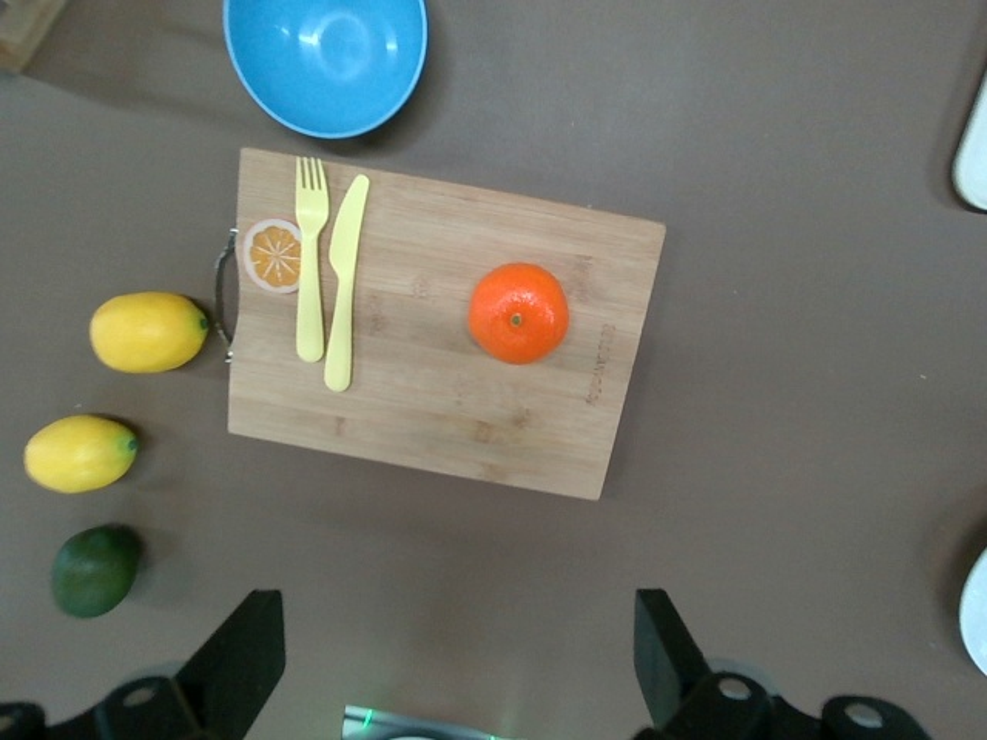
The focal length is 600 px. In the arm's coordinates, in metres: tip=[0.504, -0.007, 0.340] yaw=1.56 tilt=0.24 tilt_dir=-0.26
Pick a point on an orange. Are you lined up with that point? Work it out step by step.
Orange: at (518, 313)
Going straight down, the gripper lands at: (507, 341)
Offset right in the image ≈ 0.009 m
Offset up in the image ≈ 0.020 m
Image right, in the arm's axes = (cos(yaw), sin(yaw)) = (cos(1.56), sin(1.56)) = (0.011, 1.000)
Image up, in the arm's axes = (-sin(yaw), cos(yaw)) = (-1.000, 0.011)
Move = offset right × image right + offset up × image up = 0.009 × (0.011, 1.000) + 0.020 × (-1.000, 0.011) = (-0.020, 0.009) m
Goal = tip + move = (0.504, -0.007) + (-0.020, 0.009) = (0.484, 0.002) m
Distance to move = √((-0.020)² + 0.009²) = 0.022 m
Lined up (within 0.02 m)? 0.022 ≥ 0.02, so no
